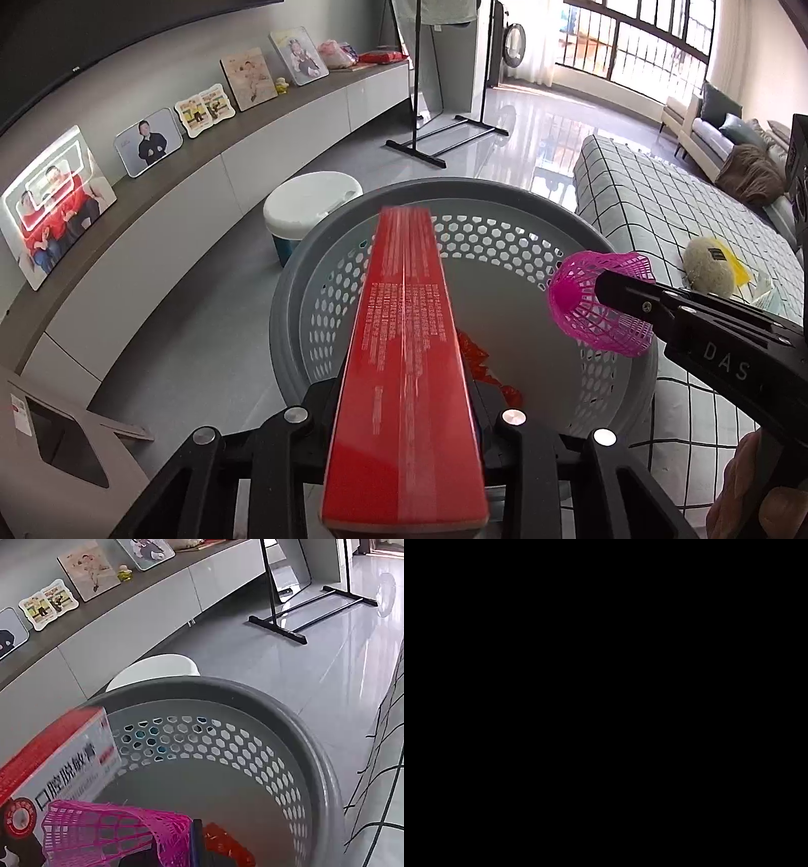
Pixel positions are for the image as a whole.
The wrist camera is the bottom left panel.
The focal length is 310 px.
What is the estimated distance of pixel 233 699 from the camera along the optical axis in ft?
0.786

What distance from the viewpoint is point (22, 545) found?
80.1 centimetres

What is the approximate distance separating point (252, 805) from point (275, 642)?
3.381 ft

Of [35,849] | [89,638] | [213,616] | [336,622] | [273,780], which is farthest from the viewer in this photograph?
[213,616]

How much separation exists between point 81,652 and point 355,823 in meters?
0.753

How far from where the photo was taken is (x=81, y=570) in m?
0.894

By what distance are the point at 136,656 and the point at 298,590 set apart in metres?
1.141

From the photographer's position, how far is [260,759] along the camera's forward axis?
0.805 feet

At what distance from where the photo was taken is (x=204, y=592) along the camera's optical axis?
1087 mm

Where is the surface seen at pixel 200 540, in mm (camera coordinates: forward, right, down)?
(1170, 6, -683)

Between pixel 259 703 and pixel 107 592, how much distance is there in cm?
87.2

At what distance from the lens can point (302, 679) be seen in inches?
39.34

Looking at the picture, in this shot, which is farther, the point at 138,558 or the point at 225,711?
the point at 138,558

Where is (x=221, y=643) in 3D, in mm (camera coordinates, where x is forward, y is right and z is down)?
(1295, 83, -255)

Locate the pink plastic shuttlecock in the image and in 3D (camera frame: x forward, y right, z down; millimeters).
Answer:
[114, 844], at (111, -35, 56)

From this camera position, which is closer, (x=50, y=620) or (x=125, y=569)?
(x=50, y=620)

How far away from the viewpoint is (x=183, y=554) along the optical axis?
1130 millimetres

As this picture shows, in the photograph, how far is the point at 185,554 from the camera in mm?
1117
